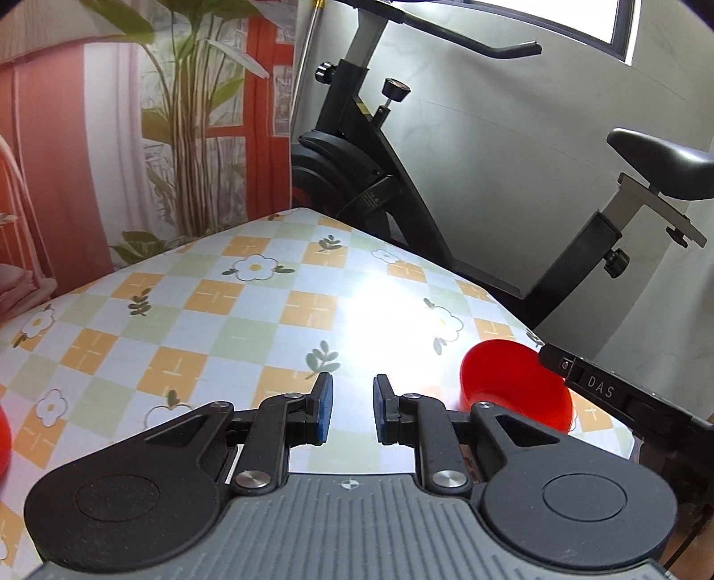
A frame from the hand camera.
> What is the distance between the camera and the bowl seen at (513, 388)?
29.2 cm
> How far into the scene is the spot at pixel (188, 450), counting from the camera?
6.5 cm
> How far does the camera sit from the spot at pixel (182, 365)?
28.3 cm
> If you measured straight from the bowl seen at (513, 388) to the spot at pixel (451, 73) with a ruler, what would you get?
80.2 cm
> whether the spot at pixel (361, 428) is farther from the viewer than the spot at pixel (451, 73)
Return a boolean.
False
